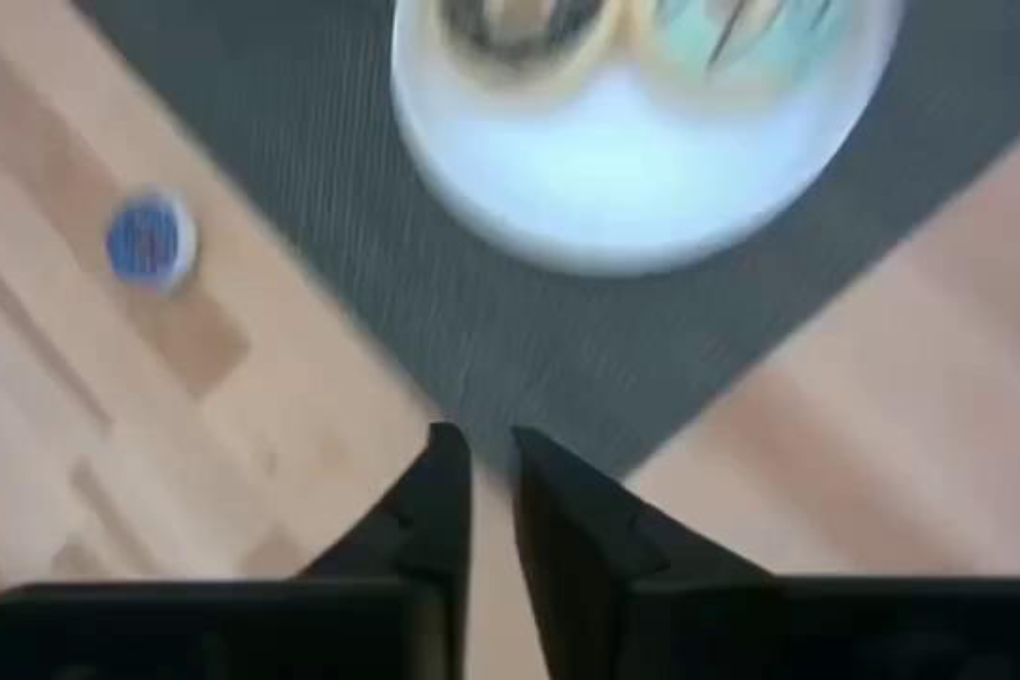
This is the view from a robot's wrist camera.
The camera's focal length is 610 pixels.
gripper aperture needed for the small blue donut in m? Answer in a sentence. The physical width of the small blue donut comes out to 0.046 m.
